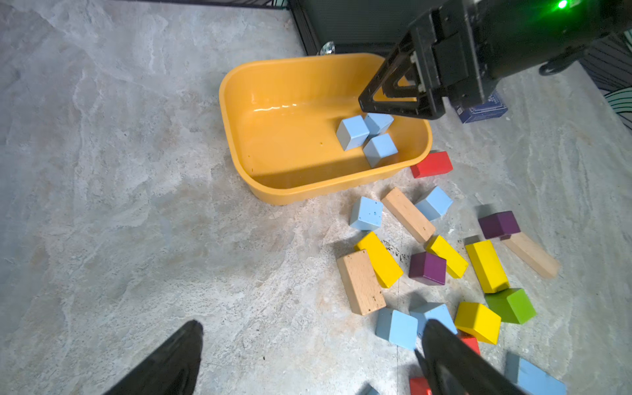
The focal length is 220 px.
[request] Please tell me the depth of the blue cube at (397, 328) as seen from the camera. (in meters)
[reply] about 0.23m
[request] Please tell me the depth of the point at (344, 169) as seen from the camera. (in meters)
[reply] about 0.31m
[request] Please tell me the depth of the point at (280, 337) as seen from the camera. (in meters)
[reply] about 0.23m
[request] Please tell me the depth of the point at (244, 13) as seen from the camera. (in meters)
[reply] about 0.38m
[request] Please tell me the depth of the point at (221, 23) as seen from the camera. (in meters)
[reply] about 0.36m
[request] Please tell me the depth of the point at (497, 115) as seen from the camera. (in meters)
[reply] about 0.40m
